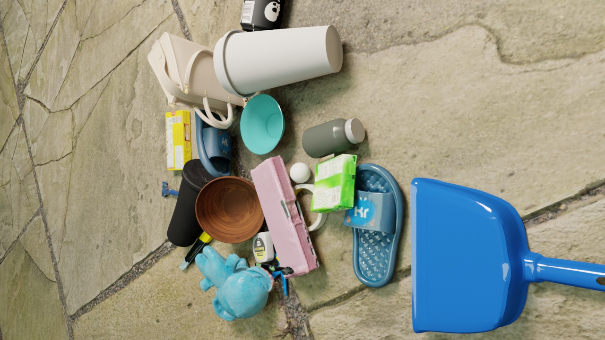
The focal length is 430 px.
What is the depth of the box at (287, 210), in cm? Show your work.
Edges: (265, 160), (303, 274)
Actual span ≈ 23.6 cm
Span in pixels = sqrt((303 - 265)^2 + (274 - 160)^2) = 120 px
Depth = focal length * actual span / span in pixels = 430 * 23.6 / 120 = 84.6 cm
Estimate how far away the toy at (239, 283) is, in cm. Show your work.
Edges: (195, 260), (268, 296)
Actual span ≈ 17.6 cm
Span in pixels = sqrt((268 - 195)^2 + (296 - 260)^2) = 81 px
Depth = focal length * actual span / span in pixels = 430 * 17.6 / 81 = 93.4 cm
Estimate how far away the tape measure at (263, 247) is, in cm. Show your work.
Edges: (263, 231), (263, 262)
Actual span ≈ 6.6 cm
Span in pixels = 262 - 231 = 31 px
Depth = focal length * actual span / span in pixels = 430 * 6.6 / 31 = 91.5 cm
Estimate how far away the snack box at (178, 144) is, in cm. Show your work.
Edges: (177, 110), (179, 170)
Actual span ≈ 15.4 cm
Span in pixels = sqrt((179 - 177)^2 + (170 - 110)^2) = 60 px
Depth = focal length * actual span / span in pixels = 430 * 15.4 / 60 = 110.4 cm
